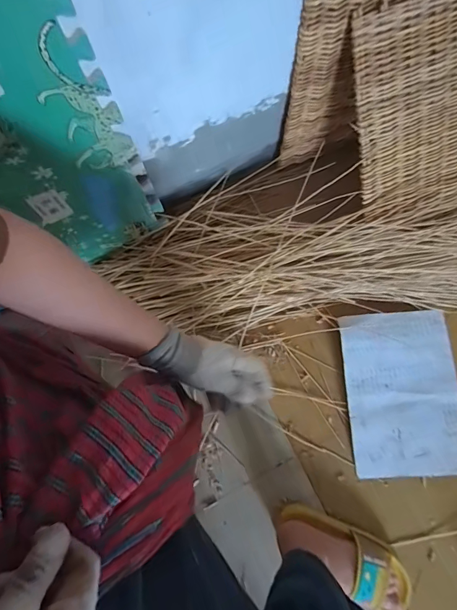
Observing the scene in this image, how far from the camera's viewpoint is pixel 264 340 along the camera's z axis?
0.783 meters

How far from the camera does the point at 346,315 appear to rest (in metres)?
0.771

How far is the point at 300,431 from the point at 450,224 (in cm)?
50.3

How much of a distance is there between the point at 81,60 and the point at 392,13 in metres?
0.457

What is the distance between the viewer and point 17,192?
563 millimetres

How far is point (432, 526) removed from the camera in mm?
699

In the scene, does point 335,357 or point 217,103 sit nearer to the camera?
point 217,103

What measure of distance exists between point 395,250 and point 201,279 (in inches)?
15.20

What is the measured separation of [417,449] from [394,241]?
398mm

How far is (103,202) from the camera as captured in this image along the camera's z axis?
2.208 ft

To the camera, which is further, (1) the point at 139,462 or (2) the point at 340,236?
(2) the point at 340,236

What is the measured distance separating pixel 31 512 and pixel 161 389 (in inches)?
5.83

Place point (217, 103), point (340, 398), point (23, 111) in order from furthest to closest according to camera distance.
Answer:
1. point (340, 398)
2. point (217, 103)
3. point (23, 111)

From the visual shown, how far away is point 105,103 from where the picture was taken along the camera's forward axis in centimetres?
50.0

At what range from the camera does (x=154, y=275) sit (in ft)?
2.502

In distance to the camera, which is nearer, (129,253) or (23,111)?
(23,111)

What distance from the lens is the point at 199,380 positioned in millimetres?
429

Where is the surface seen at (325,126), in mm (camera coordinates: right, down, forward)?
(205, -378, 758)

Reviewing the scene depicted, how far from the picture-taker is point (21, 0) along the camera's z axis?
33.5cm

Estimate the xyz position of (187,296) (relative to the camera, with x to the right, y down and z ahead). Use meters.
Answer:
(-0.082, -0.017, 0.758)

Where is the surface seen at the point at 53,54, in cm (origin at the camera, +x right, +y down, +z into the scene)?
(-19.5, -28.0, 40.2)

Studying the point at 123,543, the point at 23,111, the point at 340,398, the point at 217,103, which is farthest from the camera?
the point at 340,398

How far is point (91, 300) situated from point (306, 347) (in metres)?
0.493
